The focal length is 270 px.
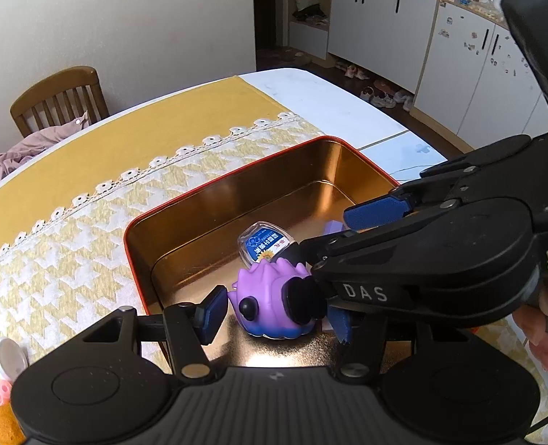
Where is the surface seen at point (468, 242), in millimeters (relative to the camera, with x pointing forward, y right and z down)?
(59, 52, 5)

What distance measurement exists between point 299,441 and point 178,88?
123.8 centimetres

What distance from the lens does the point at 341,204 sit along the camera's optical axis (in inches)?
9.66

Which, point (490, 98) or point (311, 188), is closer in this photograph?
point (311, 188)

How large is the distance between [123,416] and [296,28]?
3088mm

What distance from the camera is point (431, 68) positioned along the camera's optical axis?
1.409m

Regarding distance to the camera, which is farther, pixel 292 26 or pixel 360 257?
pixel 292 26

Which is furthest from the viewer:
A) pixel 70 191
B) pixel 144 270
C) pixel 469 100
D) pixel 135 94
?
pixel 469 100

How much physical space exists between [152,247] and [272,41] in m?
3.155

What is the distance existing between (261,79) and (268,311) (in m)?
0.423

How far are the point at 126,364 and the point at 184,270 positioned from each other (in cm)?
15.1

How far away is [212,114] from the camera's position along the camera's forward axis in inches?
13.88

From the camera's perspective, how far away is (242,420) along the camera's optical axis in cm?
4.4

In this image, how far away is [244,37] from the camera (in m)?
1.003

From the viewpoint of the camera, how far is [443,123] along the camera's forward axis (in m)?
1.560

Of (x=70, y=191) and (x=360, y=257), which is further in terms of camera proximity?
(x=70, y=191)

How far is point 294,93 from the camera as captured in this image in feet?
1.301

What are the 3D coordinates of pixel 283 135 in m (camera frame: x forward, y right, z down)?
(0.320, 0.012, -0.107)

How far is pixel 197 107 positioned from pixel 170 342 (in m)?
0.371

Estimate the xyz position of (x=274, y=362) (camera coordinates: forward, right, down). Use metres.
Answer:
(0.165, 0.000, 0.093)

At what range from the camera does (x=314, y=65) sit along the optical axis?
2.314 metres

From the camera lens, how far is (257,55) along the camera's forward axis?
8.006ft

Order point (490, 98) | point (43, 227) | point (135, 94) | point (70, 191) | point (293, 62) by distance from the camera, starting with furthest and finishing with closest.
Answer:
point (293, 62) > point (490, 98) > point (135, 94) > point (70, 191) > point (43, 227)
